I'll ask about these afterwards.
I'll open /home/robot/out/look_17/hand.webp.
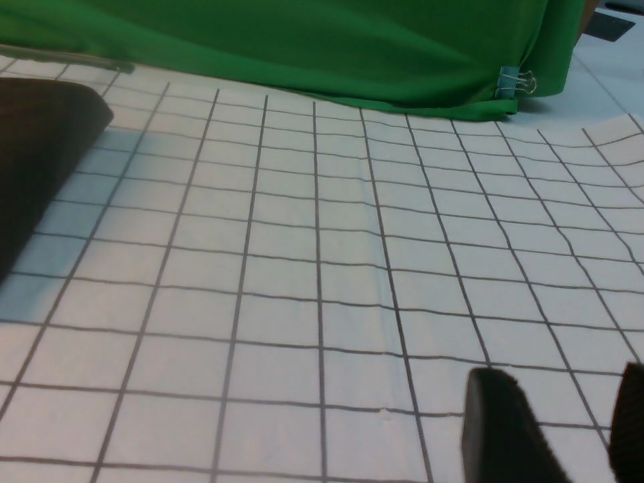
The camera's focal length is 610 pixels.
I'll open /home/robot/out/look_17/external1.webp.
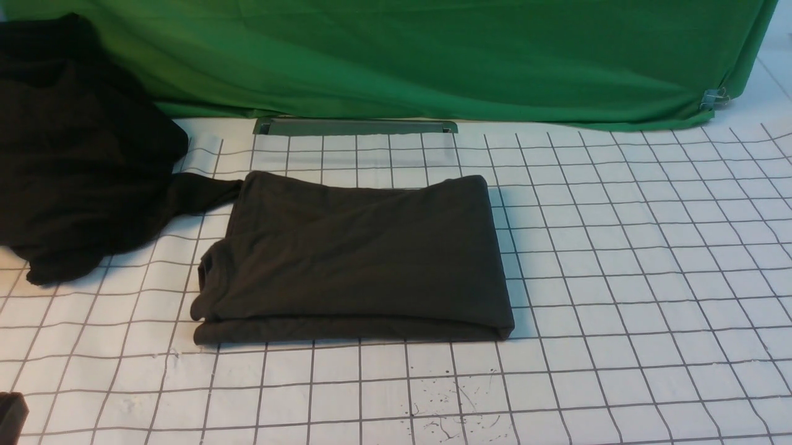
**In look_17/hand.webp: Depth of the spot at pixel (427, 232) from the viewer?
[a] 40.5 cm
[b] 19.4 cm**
a

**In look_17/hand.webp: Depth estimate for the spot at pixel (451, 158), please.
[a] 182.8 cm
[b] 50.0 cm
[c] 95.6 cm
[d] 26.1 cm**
b

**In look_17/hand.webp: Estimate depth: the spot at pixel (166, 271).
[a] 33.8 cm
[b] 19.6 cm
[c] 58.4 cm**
a

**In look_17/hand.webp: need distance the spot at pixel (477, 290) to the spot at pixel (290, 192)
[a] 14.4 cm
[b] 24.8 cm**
a

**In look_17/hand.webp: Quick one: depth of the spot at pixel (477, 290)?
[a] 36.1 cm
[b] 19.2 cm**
a

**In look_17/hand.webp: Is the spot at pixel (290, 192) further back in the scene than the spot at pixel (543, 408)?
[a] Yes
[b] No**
a

